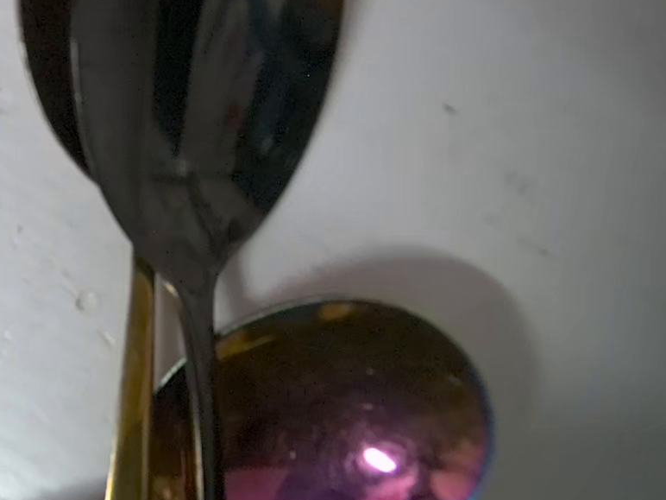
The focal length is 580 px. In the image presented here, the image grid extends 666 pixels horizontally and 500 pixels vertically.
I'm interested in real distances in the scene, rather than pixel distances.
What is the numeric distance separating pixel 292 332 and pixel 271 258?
0.43 inches

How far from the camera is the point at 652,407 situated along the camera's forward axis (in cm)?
10.3

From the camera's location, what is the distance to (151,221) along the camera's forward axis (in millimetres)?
73

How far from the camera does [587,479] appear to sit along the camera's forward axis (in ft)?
0.334

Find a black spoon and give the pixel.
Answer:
(185, 13)

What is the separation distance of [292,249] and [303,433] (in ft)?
0.085

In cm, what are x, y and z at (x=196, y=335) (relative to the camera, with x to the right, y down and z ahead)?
(-1.9, 1.1, 7.9)

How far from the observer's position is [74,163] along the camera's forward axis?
0.081 metres

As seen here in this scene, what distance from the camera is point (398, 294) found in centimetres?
9.4

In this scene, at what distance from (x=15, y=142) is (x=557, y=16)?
8.0 cm

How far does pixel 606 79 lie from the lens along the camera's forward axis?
0.100 metres

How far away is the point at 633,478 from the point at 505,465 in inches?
0.81

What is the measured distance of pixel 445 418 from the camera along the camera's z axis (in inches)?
3.47

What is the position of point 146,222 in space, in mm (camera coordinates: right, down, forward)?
(-24, -3, 73)

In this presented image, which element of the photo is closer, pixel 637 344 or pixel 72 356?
pixel 72 356

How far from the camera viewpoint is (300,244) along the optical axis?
9.0cm
